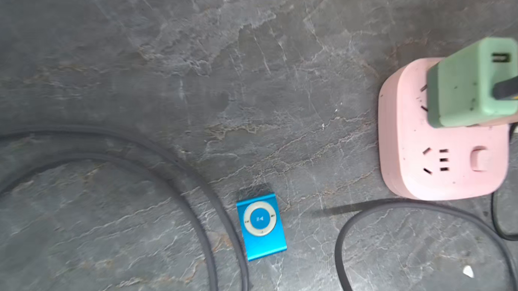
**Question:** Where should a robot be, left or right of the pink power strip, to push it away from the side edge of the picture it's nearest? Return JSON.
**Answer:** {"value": "right"}

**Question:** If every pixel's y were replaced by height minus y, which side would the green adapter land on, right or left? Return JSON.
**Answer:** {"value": "right"}

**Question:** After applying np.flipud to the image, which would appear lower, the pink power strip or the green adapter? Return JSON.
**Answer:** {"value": "the green adapter"}

